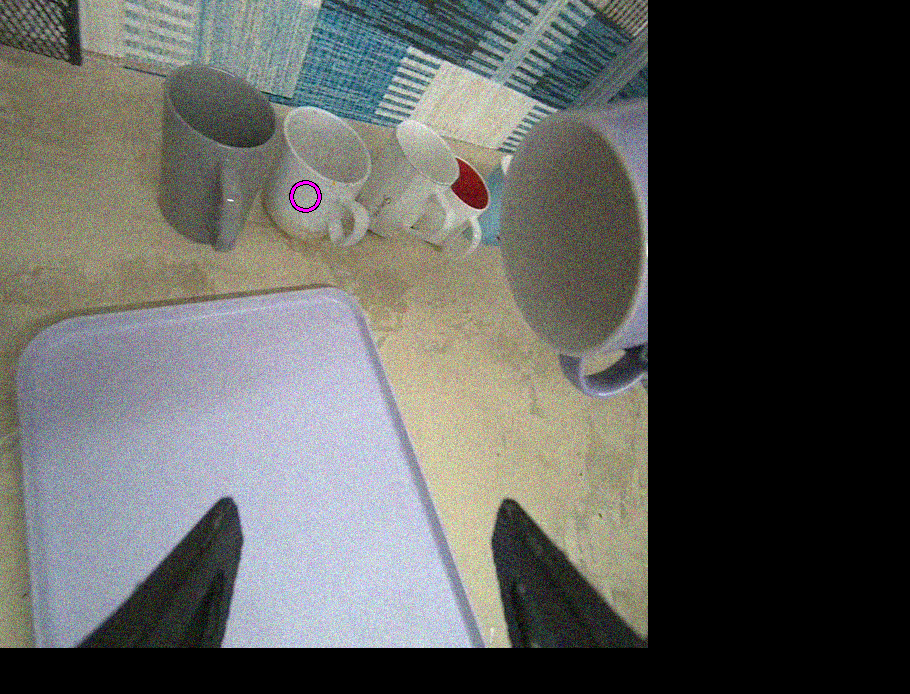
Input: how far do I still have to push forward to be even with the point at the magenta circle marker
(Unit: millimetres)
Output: 287 mm
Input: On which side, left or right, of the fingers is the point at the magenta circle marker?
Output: left
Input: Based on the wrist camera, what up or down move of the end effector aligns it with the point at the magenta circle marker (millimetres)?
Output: up: 27 mm
